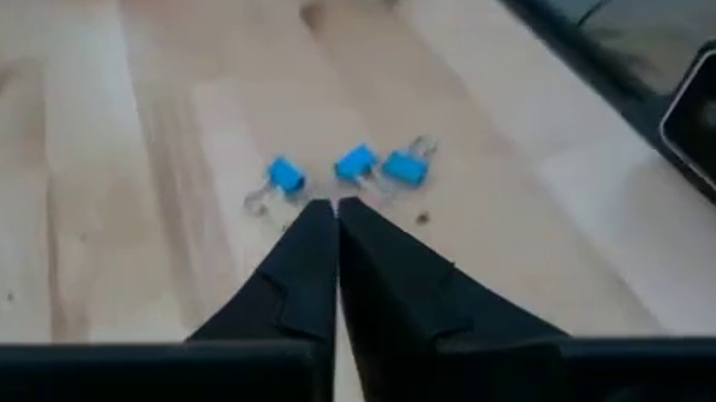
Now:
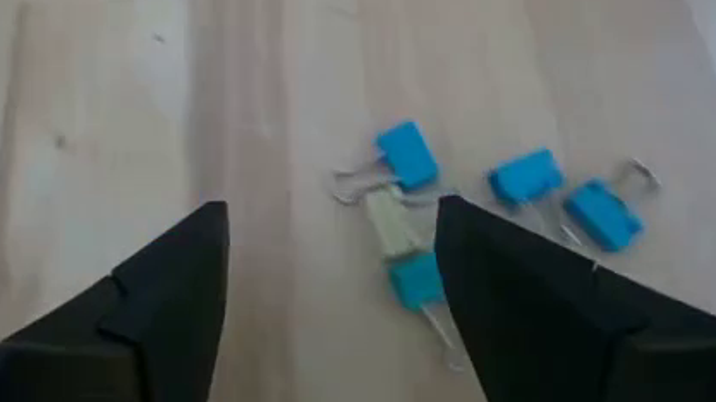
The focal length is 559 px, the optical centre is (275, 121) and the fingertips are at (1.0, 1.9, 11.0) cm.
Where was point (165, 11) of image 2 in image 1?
[132, 153]
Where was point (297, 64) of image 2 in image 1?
[213, 151]
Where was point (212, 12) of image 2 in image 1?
[159, 143]
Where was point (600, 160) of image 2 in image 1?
[398, 141]
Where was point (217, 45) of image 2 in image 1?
[165, 159]
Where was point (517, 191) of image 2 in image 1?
[351, 171]
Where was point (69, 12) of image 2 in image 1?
[76, 171]
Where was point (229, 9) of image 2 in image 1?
[168, 139]
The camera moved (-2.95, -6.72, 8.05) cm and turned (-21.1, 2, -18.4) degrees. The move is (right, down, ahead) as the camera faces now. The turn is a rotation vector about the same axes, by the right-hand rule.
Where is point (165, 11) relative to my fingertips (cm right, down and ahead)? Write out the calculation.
Match in image 1: (132, 153)
Lens distortion: small
Corrected for the turn = (132, 153) rotated by (21.1, -2, 18.4) degrees = (133, -111)
Disparity in y = -111 - 11 = -122 px
Pixels from centre = -111 - 121 = -232 px
Depth = (focal length * move down - pixels from centre * move ahead) / disparity = (559 * (-6.72) - (-232) * 8.05) / (-122) = (-3756.48 - (-1867.6)) / (-122) = -1888.88 / (-122) = 15.5 cm
Right of the camera = (x - centre x) * depth / focal length = (165 - 275) * 15.5 / 559 = -3.1 cm
Down from the camera = (y - centre y) * depth / focal length = (11 - 121) * 15.5 / 559 = -3.1 cm
Offset = (right, down, depth) - fingertips = (-3.1, -3.1, 15.5) - (1.0, 1.9, 11.0) = (-4.1, -5.0, 4.5) cm
Between the fingers? no
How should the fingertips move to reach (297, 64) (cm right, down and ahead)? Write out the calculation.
Match in image 1: (213, 151)
Lens distortion: small
Corrected for the turn = (213, 151) rotated by (21.1, -2, 18.4) degrees = (217, -84)
Disparity in y = -84 - 64 = -148 px
Pixels from centre = -84 - 121 = -205 px
Depth = (focal length * move down - pixels from centre * move ahead) / disparity = (559 * (-6.72) - (-205) * 8.05) / (-148) = (-3756.48 - (-1650.25)) / (-148) = -2106.23 / (-148) = 14.2 cm
Right of the camera = (x - centre x) * depth / focal length = (297 - 275) * 14.2 / 559 = 0.6 cm
Down from the camera = (y - centre y) * depth / focal length = (64 - 121) * 14.2 / 559 = -1.4 cm
Offset = (right, down, depth) - fingertips = (0.6, -1.4, 14.2) - (1.0, 1.9, 11.0) = (-0.4, -3.3, 3.2) cm
Between the fingers? no
